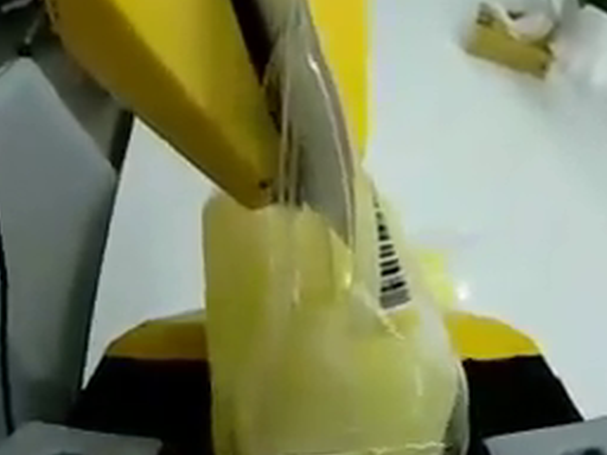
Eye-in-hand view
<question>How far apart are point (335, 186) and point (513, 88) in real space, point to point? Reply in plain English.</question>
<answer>My estimate is 68.6 centimeters.</answer>
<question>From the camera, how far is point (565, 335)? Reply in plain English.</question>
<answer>It's roughly 42.1 centimeters from the lens.</answer>
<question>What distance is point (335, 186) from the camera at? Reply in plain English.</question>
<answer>Depth: 5.1 centimeters.</answer>
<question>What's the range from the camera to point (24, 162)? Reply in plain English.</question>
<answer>It's roughly 38.9 centimeters from the lens.</answer>
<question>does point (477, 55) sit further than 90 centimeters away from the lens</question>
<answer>no</answer>
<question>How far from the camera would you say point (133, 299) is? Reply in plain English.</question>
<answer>Somewhere near 42.0 centimeters.</answer>
